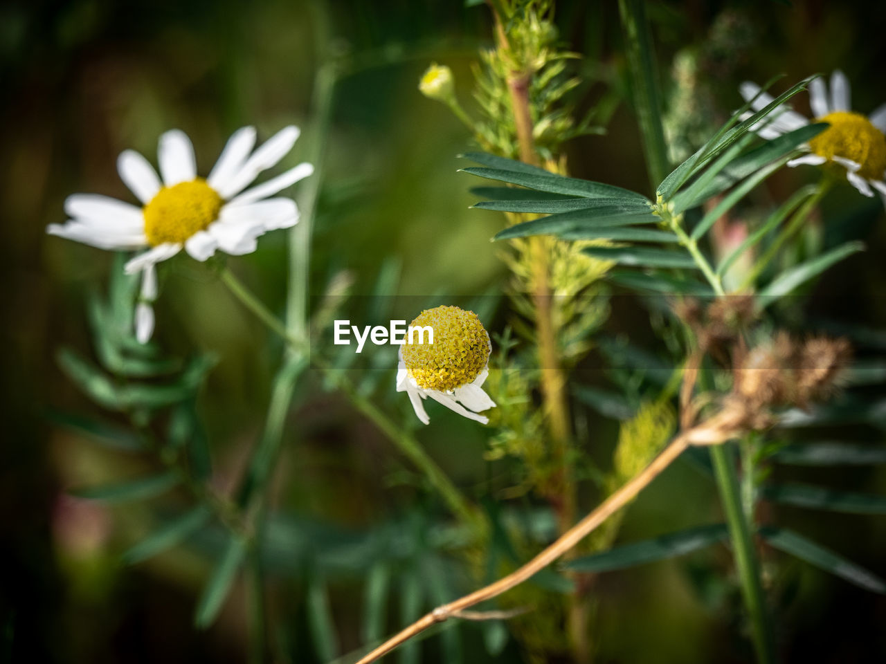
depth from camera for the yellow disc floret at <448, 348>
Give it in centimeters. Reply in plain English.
In camera coordinates, the yellow disc floret at <448, 348> has a depth of 8.8 centimeters.
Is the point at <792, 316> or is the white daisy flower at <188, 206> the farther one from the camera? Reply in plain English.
In terms of distance to the camera, between the point at <792, 316> and the white daisy flower at <188, 206> the larger belongs to the point at <792, 316>.
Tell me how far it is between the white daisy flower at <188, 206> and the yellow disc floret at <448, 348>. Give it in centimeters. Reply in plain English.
The actual distance between the white daisy flower at <188, 206> and the yellow disc floret at <448, 348> is close to 3.9 centimeters.
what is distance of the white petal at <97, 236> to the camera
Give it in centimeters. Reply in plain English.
The camera sees the white petal at <97, 236> at a depth of 10.5 centimeters.
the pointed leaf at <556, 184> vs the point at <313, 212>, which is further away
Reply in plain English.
For the pointed leaf at <556, 184> versus the point at <313, 212>, the deeper object is the point at <313, 212>.
